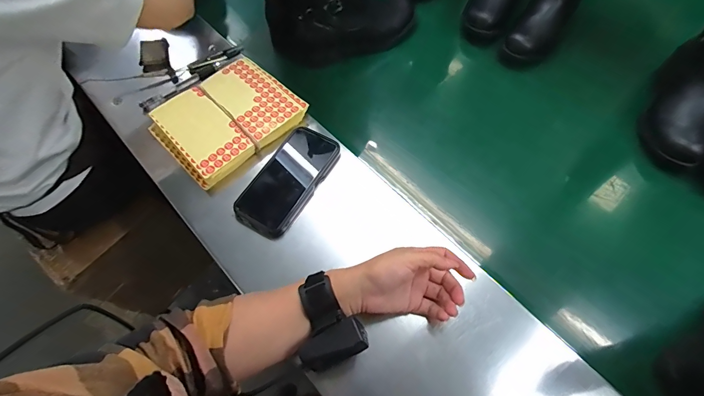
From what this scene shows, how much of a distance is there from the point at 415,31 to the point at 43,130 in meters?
0.638

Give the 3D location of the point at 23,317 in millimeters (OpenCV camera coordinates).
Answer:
(-642, 233, 717)

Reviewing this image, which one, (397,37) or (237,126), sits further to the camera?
(397,37)

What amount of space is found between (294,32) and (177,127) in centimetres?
26.0

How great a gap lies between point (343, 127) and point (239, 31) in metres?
0.422

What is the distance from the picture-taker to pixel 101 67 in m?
0.584

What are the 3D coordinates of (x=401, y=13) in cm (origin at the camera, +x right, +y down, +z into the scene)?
(9.0, -33.5, 66.7)

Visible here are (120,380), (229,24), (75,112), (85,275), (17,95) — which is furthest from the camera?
(229,24)

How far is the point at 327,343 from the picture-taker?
14.98 inches

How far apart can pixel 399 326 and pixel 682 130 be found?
592 mm

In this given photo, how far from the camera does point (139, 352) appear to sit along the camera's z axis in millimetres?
345

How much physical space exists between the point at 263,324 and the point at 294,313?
0.033 meters

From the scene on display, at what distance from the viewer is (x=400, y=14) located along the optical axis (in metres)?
0.667

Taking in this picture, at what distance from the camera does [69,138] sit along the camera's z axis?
599 millimetres

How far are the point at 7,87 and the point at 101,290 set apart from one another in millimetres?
468

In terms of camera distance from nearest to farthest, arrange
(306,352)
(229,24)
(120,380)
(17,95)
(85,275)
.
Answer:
(120,380) → (306,352) → (17,95) → (85,275) → (229,24)

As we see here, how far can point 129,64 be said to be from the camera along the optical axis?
1.991ft

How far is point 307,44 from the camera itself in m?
0.643

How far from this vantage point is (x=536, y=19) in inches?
24.91

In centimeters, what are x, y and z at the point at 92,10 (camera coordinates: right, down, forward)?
(-32.9, -23.8, 46.6)

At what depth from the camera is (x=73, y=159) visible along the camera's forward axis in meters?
0.609

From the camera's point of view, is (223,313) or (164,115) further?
(164,115)
